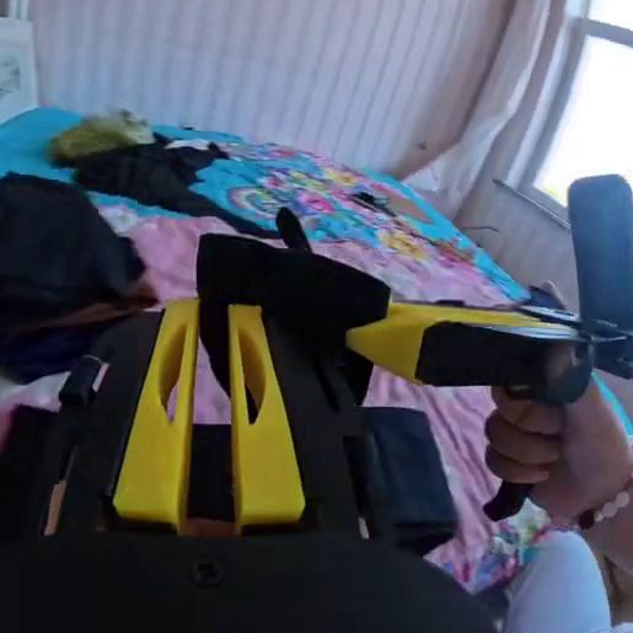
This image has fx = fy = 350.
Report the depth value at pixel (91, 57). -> I'd say 1183 millimeters.
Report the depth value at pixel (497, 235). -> I'd say 2134 millimeters.
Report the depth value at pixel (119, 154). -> I'd say 906 millimeters.
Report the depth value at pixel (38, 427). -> I'd say 300 millimeters.
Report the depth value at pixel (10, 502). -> I'd say 233 millimeters.
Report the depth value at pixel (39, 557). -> I'd say 37 millimeters.
